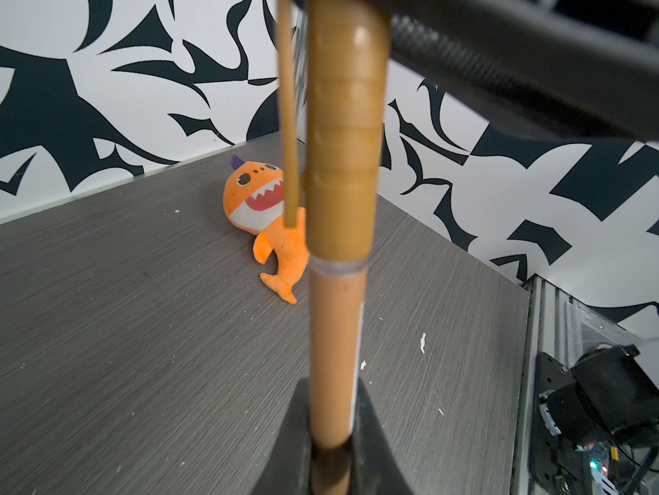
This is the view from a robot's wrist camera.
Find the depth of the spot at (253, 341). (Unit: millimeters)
370 millimeters.
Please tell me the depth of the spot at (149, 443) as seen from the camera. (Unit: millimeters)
280 millimeters.
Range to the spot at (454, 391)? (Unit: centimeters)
40.2 centimeters.
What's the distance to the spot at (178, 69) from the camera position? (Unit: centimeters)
49.8 centimeters.
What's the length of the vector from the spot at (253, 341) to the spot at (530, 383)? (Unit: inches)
16.7 inches.
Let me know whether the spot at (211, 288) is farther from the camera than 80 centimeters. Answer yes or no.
No.
